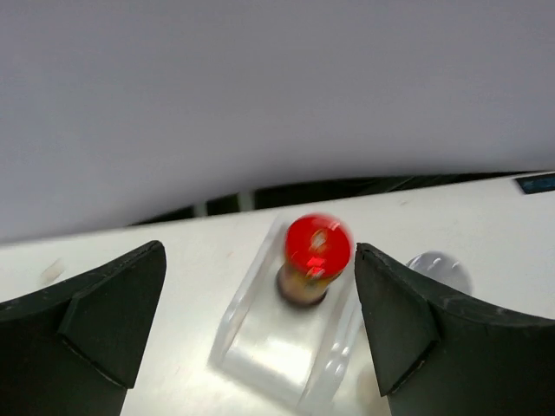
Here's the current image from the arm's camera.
Estimate the real-world distance between the white tray at (288, 351) and the red-lidded jar at (318, 246). -> 0.156 meters
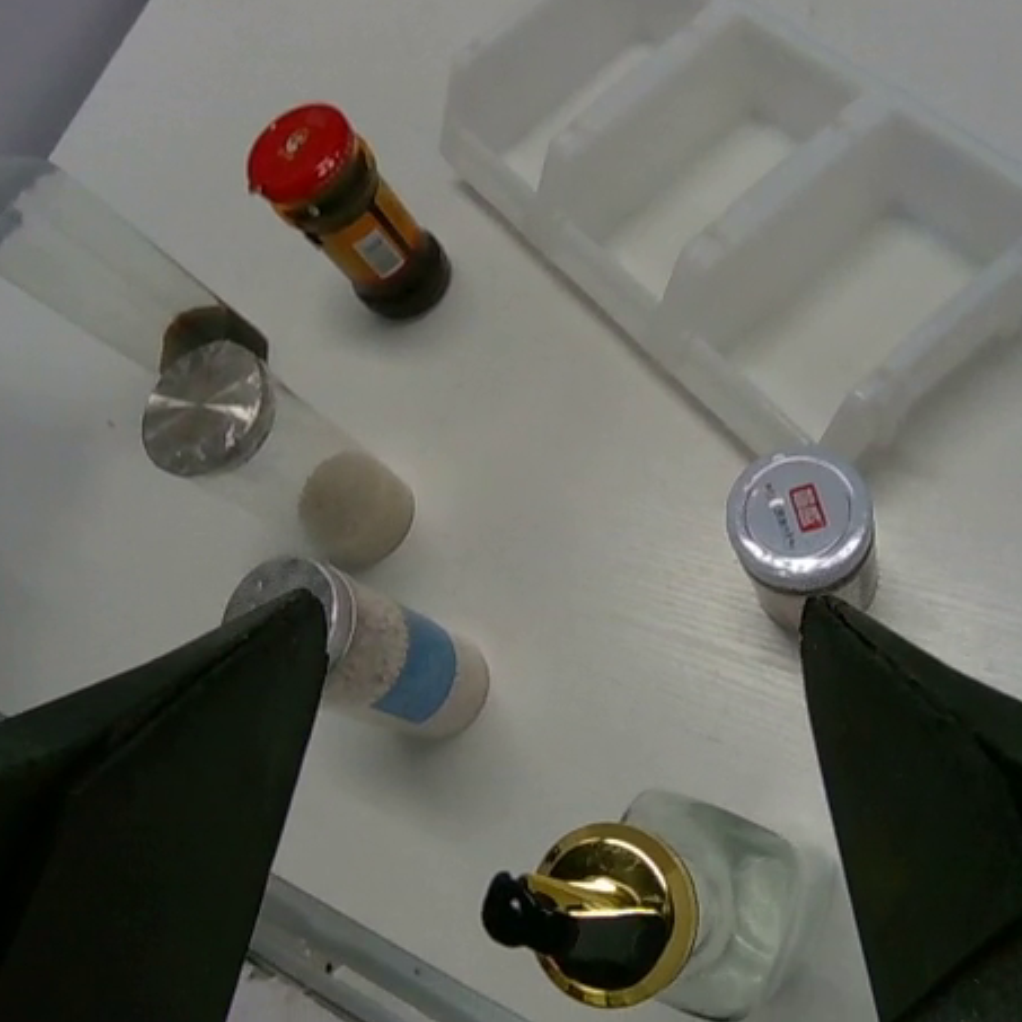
Estimate the real-world distance between the white tray at (797, 238) and the red-lidded jar at (312, 163). -> 0.268 meters
